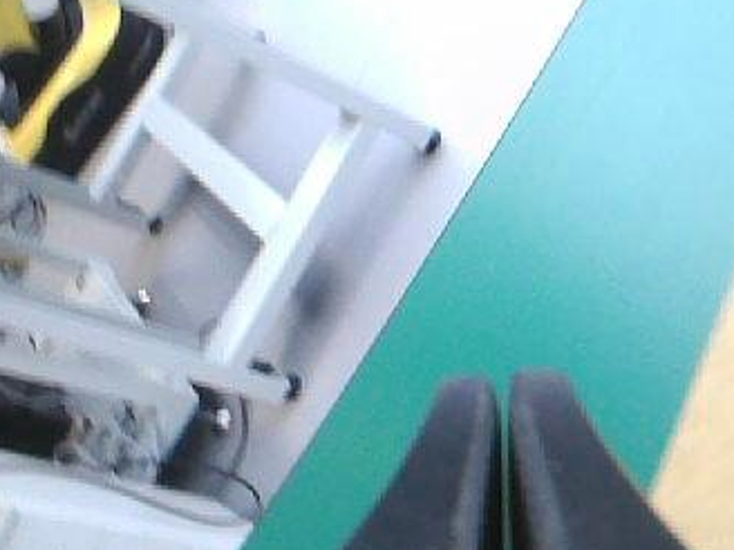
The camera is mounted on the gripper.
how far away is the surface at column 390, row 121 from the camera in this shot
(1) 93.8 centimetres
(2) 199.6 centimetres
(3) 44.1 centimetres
2
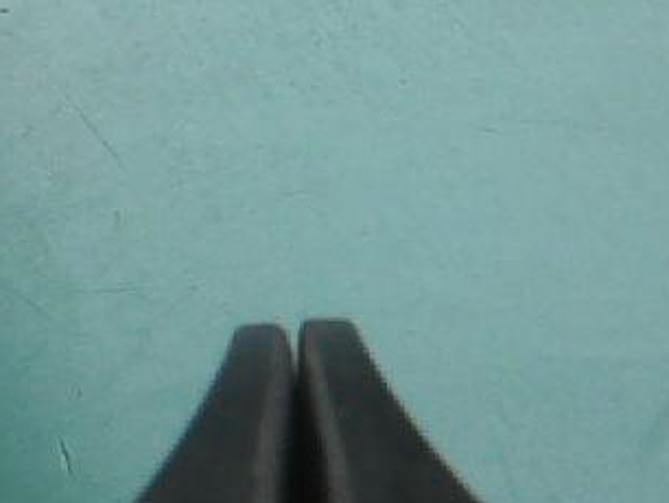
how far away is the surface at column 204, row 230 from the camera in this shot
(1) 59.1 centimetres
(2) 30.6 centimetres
2
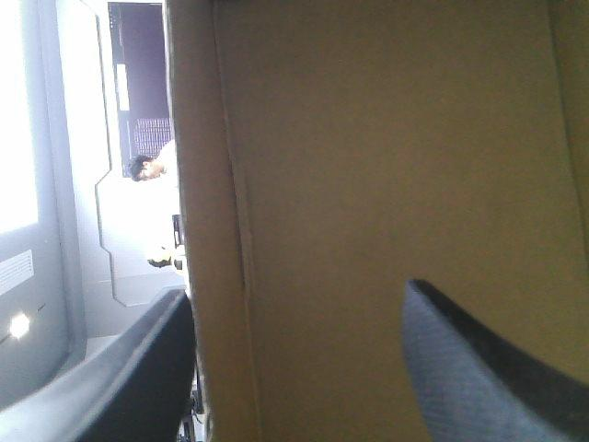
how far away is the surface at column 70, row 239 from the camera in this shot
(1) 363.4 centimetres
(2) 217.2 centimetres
1
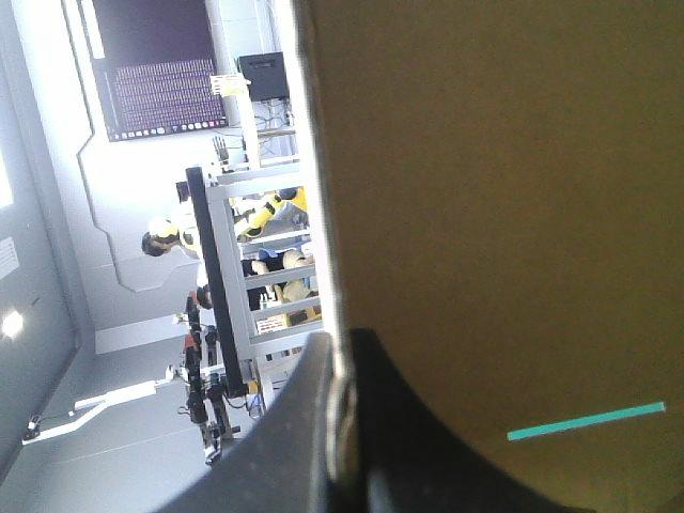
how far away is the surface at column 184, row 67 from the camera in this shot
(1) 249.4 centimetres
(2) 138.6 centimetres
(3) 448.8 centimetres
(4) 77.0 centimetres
3
